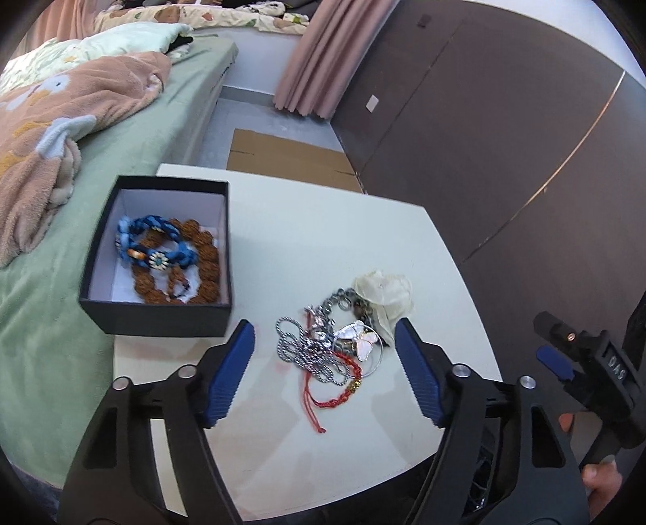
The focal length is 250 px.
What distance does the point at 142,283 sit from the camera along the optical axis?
0.15 metres

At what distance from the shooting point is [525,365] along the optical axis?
46.6 centimetres

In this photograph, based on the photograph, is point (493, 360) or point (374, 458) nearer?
point (374, 458)

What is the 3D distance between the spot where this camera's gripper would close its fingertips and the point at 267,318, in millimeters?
90

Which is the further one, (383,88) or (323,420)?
(383,88)

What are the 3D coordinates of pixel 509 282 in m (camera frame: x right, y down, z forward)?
(0.526, 0.063, 0.557)

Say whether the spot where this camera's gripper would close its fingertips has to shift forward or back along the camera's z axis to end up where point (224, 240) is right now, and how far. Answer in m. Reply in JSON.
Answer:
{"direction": "forward", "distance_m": 0.036}

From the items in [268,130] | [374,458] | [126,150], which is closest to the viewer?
[374,458]

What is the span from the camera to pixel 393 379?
217 millimetres

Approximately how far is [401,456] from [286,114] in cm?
181.5

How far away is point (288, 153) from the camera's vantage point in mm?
1197

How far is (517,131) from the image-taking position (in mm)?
507

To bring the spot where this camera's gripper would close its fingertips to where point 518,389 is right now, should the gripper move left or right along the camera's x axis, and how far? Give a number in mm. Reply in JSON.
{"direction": "right", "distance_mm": 67}

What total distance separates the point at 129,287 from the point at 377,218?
0.32m

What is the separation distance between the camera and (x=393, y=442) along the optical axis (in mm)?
174

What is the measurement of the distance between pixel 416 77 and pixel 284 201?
108.5cm

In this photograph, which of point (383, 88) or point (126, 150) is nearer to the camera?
point (126, 150)

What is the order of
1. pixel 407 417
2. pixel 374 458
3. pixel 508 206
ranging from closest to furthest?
pixel 374 458, pixel 407 417, pixel 508 206

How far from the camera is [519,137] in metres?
0.51

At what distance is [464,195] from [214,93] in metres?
1.09

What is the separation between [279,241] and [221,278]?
0.09 m

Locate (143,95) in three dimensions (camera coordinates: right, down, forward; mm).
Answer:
(-343, -312, 299)

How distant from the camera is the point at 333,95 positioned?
1.40m

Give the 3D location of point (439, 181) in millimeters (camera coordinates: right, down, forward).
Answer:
(426, -288, 812)

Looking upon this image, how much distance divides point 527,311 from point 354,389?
60.5 centimetres

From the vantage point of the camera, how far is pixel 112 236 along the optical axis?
143 mm

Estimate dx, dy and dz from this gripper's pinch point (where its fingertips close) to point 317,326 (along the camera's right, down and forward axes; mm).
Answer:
(-5, 26, 89)
